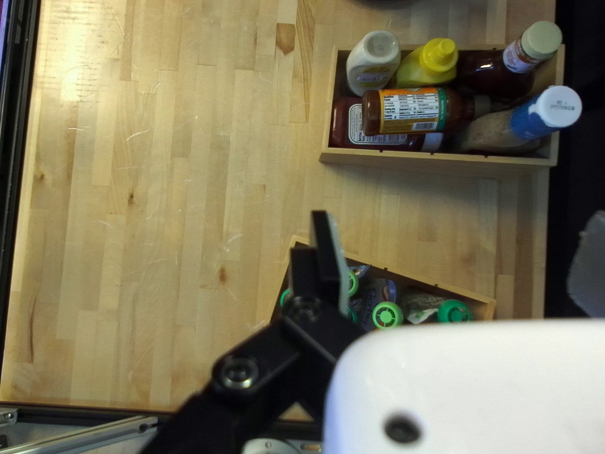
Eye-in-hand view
1. Tell me the width of the white cap seen at (558,105) in the real world. Use inches.
1.7 inches
